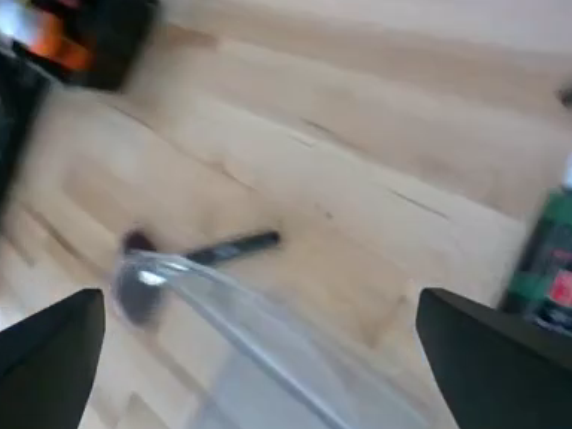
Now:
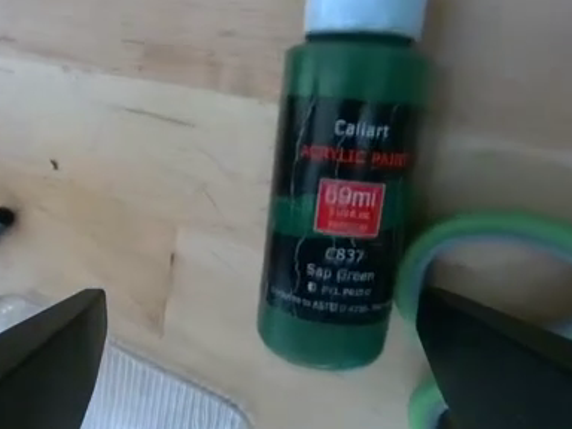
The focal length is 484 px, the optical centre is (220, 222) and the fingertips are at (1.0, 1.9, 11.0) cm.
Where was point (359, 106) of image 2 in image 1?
out of view
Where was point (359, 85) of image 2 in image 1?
out of view
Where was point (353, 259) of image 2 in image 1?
[570, 323]
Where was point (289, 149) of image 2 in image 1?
[535, 248]
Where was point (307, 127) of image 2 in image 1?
[555, 238]
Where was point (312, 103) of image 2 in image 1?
[562, 226]
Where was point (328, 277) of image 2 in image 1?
[549, 328]
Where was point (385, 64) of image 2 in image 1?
out of view
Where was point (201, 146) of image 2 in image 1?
[448, 231]
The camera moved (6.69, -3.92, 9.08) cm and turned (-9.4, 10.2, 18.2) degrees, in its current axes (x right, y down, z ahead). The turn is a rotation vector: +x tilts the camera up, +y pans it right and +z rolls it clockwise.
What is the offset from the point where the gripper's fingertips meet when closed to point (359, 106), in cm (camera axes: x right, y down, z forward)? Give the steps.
Same point in image 1: out of view, so can't triangulate
Depth: about 10.2 cm
Right of the camera = (x - centre x) * depth / focal length = (359 - 220) * 10.2 / 484 = 2.9 cm
Down from the camera = (y - centre y) * depth / focal length = (106 - 222) * 10.2 / 484 = -2.4 cm
From the fingertips = (right, down, depth) - fingertips = (2.9, -2.4, 10.2) - (1.0, 1.9, 11.0) = (1.9, -4.3, -0.8) cm
If I closed now, would that point be between the fingertips? no
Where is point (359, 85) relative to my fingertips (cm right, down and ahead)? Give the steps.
Same point in image 1: out of view, so can't triangulate
Depth: about 10.2 cm
Right of the camera = (x - centre x) * depth / focal length = (359 - 220) * 10.2 / 484 = 2.9 cm
Down from the camera = (y - centre y) * depth / focal length = (85 - 222) * 10.2 / 484 = -2.9 cm
From the fingertips = (right, down, depth) - fingertips = (2.9, -2.9, 10.2) - (1.0, 1.9, 11.0) = (1.9, -4.8, -0.8) cm
If I closed now, would that point be between the fingertips? no
